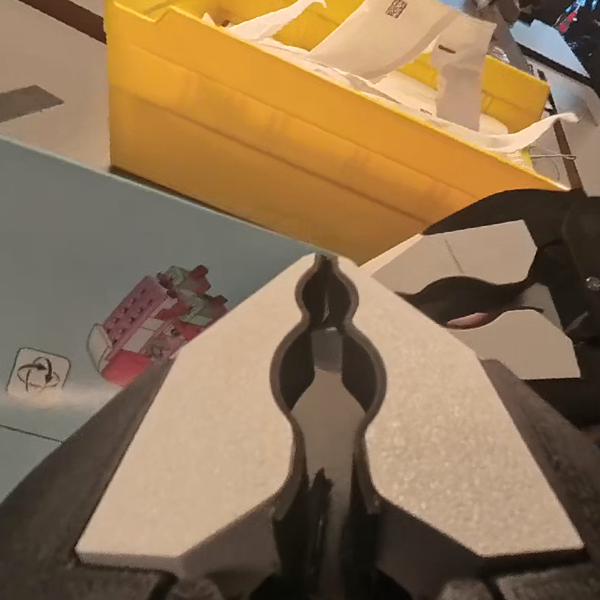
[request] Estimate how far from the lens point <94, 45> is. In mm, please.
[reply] 451 millimetres.
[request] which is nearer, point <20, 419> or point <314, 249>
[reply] Point <314, 249>.
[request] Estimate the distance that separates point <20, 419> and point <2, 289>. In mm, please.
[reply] 47 millimetres.
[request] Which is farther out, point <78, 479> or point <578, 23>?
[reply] Point <578, 23>.
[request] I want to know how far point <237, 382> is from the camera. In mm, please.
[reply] 91 millimetres.
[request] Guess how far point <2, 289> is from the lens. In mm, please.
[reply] 163 millimetres.
